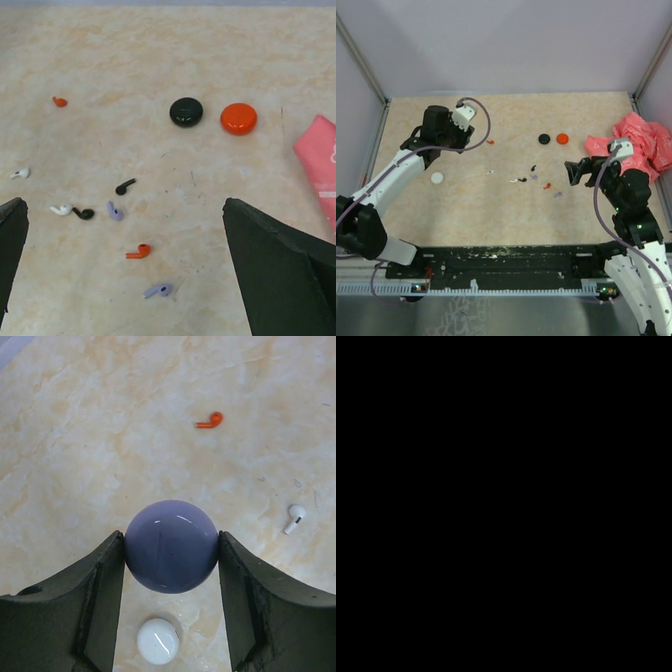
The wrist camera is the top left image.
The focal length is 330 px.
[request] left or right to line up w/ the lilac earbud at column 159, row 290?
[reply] Right
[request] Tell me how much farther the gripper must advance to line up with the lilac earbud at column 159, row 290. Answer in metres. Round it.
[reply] 0.04 metres
